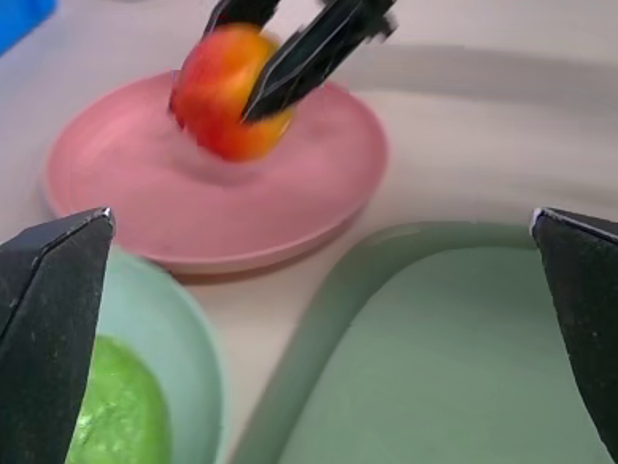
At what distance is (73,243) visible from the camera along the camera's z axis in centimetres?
8.6

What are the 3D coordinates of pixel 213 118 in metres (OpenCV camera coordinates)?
(-0.047, -0.056, 0.306)

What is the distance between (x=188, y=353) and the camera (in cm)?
25.1

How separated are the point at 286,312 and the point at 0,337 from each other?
221 millimetres

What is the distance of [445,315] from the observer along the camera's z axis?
27.5 centimetres

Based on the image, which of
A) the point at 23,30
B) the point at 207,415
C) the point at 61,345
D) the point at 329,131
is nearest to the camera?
the point at 61,345

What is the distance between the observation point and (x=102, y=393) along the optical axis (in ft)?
0.721

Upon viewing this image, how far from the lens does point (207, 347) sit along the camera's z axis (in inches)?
9.78

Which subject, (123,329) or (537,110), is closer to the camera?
(123,329)

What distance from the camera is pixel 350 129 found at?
37.9cm

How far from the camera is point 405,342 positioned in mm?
265

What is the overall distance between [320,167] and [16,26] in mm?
334

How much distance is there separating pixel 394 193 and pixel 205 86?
11.7 centimetres

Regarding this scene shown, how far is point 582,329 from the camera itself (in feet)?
0.300

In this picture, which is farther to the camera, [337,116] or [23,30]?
[23,30]

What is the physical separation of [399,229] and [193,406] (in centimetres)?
13.9

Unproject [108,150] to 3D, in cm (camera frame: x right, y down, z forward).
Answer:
(-12.4, -5.1, 38.2)

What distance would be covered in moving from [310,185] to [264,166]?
35mm

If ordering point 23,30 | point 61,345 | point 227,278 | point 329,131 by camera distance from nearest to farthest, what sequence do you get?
1. point 61,345
2. point 227,278
3. point 329,131
4. point 23,30

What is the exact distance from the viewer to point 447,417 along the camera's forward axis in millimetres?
238

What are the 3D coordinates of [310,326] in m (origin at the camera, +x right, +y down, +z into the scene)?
(0.000, 0.040, 0.274)

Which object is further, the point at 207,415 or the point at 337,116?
the point at 337,116

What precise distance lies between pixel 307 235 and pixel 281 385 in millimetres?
72
